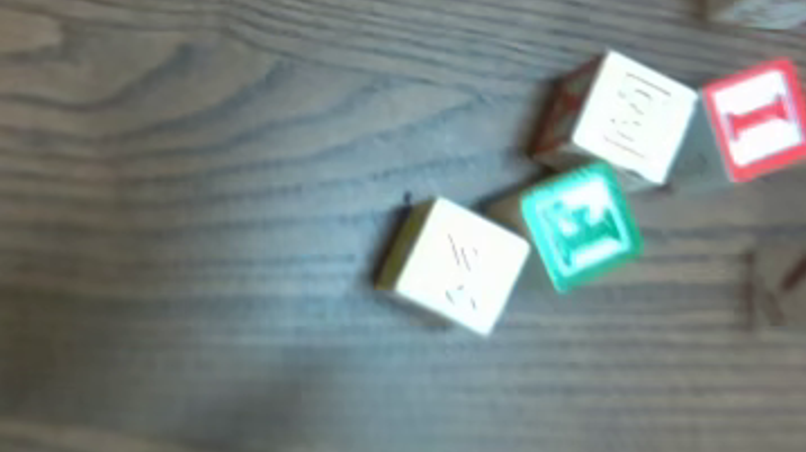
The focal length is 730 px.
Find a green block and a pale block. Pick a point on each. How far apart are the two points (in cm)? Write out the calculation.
Green block: at (579, 219), depth: about 20.7 cm
Pale block: at (460, 257), depth: about 20.4 cm
Difference across the image: about 3.6 cm
Depth difference = 20.7 - 20.4 = 0.3 cm
Total distance = sqrt(difference across the image^2 + depth difference^2) = sqrt(3.6^2 + 0.3^2) = 3.6 cm
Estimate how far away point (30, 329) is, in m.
0.223
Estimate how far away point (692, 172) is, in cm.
22.9
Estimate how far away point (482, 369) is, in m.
0.238
